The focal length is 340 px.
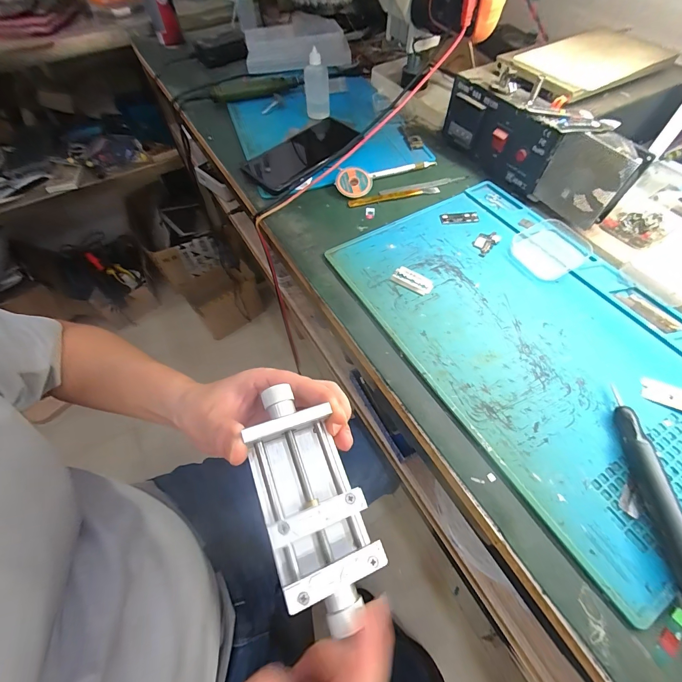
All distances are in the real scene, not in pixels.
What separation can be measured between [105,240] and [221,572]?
1453 millimetres

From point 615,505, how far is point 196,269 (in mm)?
1335

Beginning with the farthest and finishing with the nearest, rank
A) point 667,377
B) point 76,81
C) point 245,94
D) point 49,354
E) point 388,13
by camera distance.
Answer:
1. point 76,81
2. point 245,94
3. point 388,13
4. point 49,354
5. point 667,377

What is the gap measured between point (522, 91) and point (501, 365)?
325 millimetres

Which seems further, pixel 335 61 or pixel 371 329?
pixel 335 61

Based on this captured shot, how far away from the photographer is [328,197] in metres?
0.440

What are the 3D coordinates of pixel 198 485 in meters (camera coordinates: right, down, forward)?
(-0.204, 0.206, 0.480)

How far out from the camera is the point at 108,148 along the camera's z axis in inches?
34.34

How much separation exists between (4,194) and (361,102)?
0.855 m

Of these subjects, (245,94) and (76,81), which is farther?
(76,81)

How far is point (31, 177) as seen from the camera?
832mm

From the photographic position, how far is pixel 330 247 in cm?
38.4

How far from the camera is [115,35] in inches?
27.97

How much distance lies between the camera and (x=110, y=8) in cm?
71.0

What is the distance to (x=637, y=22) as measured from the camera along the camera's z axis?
1.565 ft

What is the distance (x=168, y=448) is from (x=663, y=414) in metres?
1.186

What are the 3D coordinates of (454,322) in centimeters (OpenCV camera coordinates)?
(10.9, -1.8, 32.3)

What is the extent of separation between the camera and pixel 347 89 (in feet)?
1.882

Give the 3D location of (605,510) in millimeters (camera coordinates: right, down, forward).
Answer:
(186, 119, 236)

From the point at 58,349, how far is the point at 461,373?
0.391 metres

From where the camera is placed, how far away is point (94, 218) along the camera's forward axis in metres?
1.273

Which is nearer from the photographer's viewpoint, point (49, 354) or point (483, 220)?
point (49, 354)

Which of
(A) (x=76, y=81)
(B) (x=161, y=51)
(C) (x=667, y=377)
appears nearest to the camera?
(C) (x=667, y=377)
